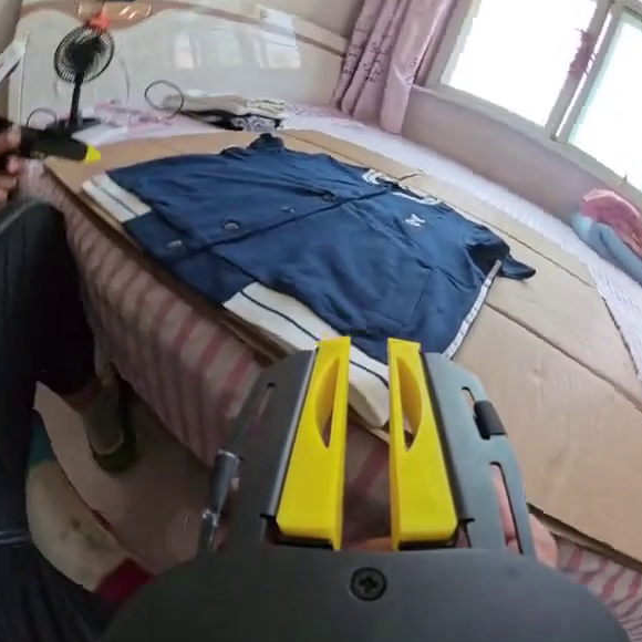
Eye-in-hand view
**Need depth of point column 514, row 102 from the camera. Use a full sentence.**
The z-distance from the camera to point column 514, row 102 is 114 inches.

**How far apart, point to point, are point column 489, row 81 and point column 238, row 369? Use a full sentence.**
The distance from point column 489, row 81 to point column 238, row 369 is 178 inches.

**For the log: distance between point column 255, row 179 and point column 514, row 102? Use a full sentence.**
The distance from point column 255, row 179 to point column 514, row 102 is 155 inches.

**Which is further into the scene, point column 194, row 362 or point column 255, row 179? Use a full sentence.**
From the camera's viewpoint, the farther of point column 194, row 362 and point column 255, row 179 is point column 255, row 179.

**What's the depth to point column 489, row 81? Use a full sentence.**
Measured from the camera, point column 489, row 81 is 116 inches away.

**Compute the depth of point column 238, row 369 in camera coordinates. Use a full sentence.**
The depth of point column 238, row 369 is 19 inches.

**Which of these is closer to the viewer: point column 562, row 371 or point column 327, row 225? Use a full sentence.**
In the comparison between point column 562, row 371 and point column 327, row 225, the closer to the camera is point column 562, row 371.

